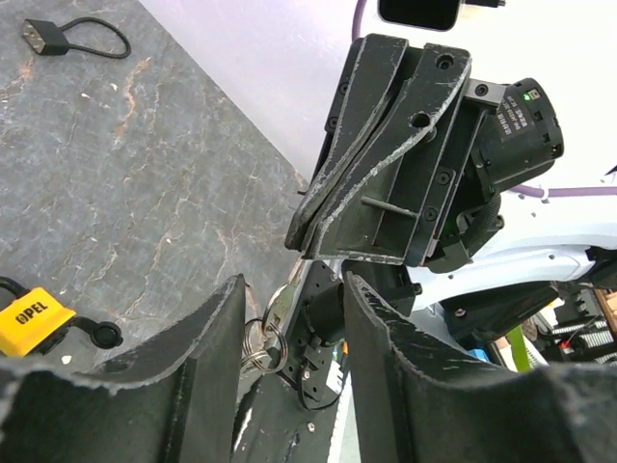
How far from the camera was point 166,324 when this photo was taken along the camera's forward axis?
0.388 metres

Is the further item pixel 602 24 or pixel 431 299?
pixel 602 24

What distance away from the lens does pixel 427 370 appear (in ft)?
0.224

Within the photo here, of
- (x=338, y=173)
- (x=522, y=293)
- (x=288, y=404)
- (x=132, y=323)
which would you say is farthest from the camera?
(x=522, y=293)

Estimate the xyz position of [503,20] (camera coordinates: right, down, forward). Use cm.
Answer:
(26.1, -28.2, 56.1)

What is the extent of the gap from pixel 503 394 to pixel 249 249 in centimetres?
49.3

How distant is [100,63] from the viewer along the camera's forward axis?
490 millimetres

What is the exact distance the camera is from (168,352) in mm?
81

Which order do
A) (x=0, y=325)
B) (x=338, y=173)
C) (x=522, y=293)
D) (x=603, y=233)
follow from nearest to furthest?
(x=338, y=173) < (x=0, y=325) < (x=603, y=233) < (x=522, y=293)

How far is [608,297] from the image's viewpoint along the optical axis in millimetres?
2848

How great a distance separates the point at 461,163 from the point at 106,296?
308 mm

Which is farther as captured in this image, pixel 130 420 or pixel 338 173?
pixel 338 173

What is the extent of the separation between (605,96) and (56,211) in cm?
70.1

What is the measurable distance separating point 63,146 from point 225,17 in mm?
362

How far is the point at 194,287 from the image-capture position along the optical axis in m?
0.433

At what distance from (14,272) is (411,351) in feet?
1.114

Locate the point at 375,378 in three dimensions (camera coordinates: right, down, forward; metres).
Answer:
(0.013, 0.029, 0.083)

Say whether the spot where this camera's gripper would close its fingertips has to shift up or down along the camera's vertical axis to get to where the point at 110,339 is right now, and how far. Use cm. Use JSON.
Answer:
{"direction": "down", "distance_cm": 6.6}

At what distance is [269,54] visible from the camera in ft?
2.159

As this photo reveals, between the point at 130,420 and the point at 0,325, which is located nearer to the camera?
the point at 130,420

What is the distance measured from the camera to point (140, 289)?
38.7 cm

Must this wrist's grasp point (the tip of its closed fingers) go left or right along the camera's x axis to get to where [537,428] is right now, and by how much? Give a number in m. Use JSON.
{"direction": "right", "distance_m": 0.024}

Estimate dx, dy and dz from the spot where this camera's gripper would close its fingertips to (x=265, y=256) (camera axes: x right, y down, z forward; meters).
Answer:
(-0.051, 0.013, 0.390)

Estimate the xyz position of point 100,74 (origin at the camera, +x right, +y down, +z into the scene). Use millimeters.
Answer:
(-243, -183, 481)

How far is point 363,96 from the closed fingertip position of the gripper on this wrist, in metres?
0.092

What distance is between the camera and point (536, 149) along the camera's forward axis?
258mm

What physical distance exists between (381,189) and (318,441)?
361mm
